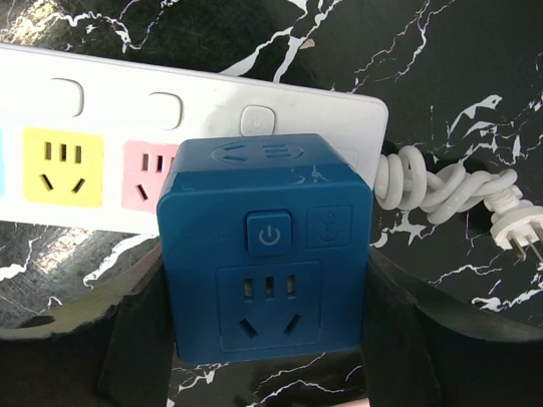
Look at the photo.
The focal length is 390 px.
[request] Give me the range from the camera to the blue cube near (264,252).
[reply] Looks like 107 millimeters.
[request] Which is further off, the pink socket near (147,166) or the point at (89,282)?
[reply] The point at (89,282) lies farther out.
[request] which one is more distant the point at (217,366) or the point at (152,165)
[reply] The point at (217,366), it's more distant.
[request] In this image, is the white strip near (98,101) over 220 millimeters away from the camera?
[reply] no
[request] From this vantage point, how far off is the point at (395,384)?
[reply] Approximately 93 millimeters.
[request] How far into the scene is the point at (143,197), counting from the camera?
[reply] It's 181 millimeters away.
